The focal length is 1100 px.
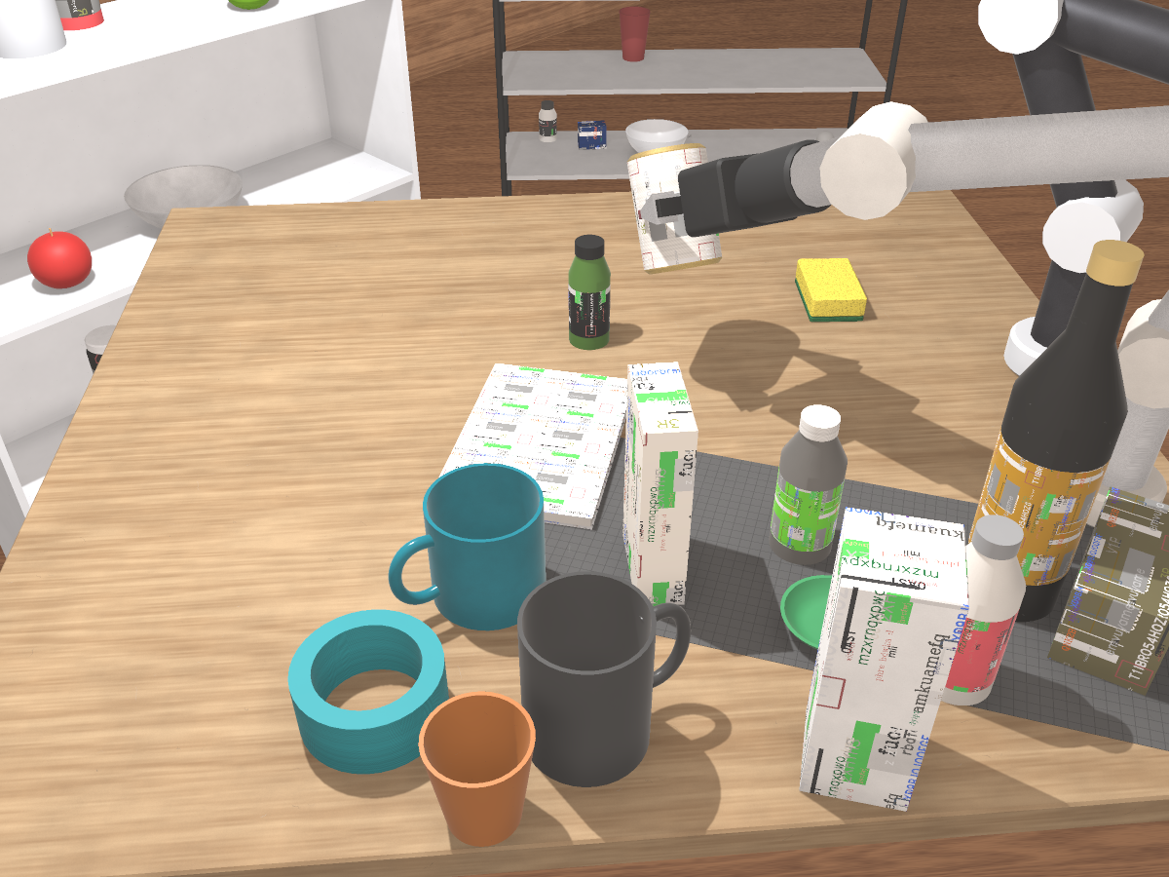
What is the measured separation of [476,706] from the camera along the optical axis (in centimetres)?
70.4

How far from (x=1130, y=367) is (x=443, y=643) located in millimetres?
570

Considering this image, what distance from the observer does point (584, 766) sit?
2.368 feet

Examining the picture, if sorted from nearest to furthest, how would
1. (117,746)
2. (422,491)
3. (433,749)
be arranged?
(433,749) → (117,746) → (422,491)

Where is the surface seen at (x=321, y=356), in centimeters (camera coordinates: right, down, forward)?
(-27.4, -8.6, 114.8)

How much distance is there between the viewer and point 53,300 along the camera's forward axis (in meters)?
1.381

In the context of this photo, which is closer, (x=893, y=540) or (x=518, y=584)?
(x=893, y=540)

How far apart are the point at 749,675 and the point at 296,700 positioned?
0.323m

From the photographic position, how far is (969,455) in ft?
3.339

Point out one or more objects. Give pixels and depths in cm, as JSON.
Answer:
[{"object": "box", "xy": [659, 480], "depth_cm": 78.6}]

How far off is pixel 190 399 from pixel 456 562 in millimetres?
427

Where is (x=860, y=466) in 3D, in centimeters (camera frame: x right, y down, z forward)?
(25.2, 2.5, 100.5)

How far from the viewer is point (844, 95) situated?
348.9 centimetres

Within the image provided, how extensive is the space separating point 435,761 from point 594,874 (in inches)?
30.30

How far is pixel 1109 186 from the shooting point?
100.4cm

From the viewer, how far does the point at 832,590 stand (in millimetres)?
683

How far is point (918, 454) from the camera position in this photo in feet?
3.343

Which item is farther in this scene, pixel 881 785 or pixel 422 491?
pixel 422 491
